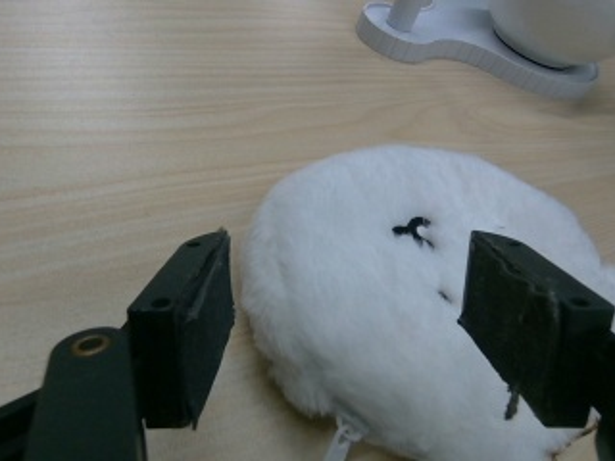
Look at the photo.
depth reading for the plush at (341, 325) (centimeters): 13.0
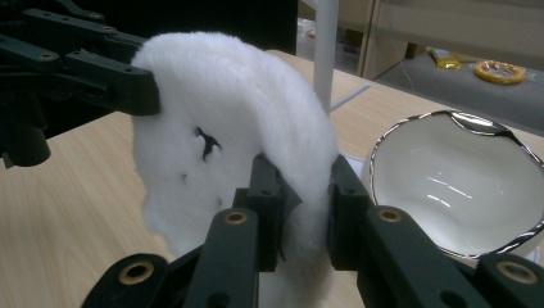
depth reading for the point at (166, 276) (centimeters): 5.5
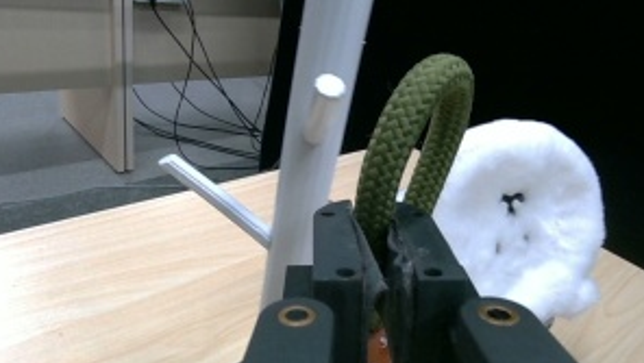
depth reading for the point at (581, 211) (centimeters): 29.5
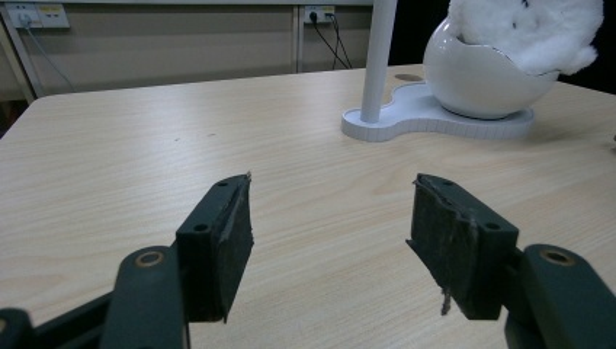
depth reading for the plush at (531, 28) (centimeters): 31.2
